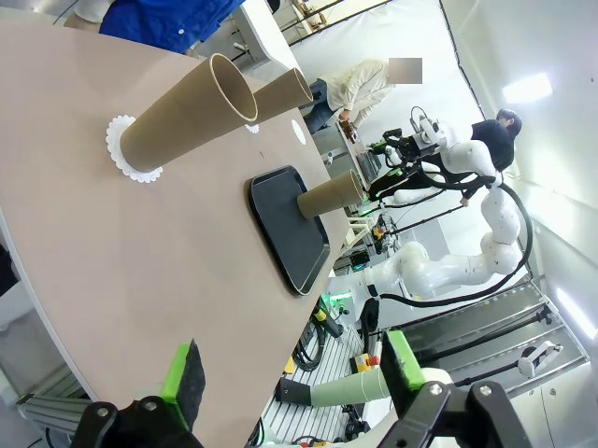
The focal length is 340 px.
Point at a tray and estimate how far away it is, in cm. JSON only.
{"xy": [297, 240], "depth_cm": 77.4}
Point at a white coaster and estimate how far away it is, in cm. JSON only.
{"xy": [119, 123], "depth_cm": 37.7}
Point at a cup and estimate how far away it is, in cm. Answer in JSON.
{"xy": [210, 103], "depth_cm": 31.1}
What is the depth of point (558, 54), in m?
1.83
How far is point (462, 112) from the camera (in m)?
3.13
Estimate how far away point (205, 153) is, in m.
0.55
